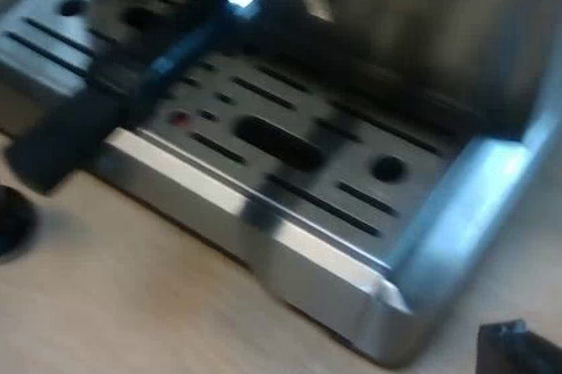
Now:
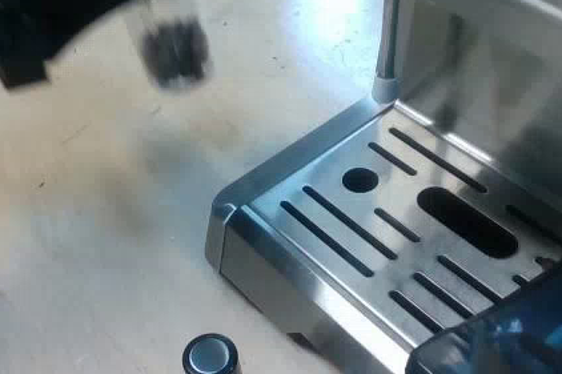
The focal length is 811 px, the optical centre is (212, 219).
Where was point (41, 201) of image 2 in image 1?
out of view
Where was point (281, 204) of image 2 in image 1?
[8, 34]
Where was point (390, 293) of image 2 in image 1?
hidden
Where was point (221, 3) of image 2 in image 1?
out of view
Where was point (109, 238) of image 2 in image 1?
out of view
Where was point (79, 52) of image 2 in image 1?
out of view
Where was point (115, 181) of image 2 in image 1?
out of view
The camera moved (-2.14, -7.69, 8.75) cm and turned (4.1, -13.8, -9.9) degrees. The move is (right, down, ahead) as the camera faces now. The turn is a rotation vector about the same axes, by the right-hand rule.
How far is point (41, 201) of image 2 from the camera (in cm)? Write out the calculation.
Same point in image 1: out of view, so can't triangulate
Depth ≈ 53.1 cm
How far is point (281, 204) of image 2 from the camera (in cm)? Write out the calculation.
Same point in image 1: (8, 34)
Lens distortion: small
Without the rotation = (8, 34) rotated by (-4.1, 13.8, 9.9) degrees = (236, 84)
Parallax in y = 84 - 204 = -120 px
Pixels from centre = 84 - 219 = -135 px
Depth = (focal length * move down - pixels from centre * move ahead) / parallax = (811 * (-7.69) - (-135) * 8.75) / (-120) = (-6236.59 - (-1181.25)) / (-120) = -5055.34 / (-120) = 42.1 cm
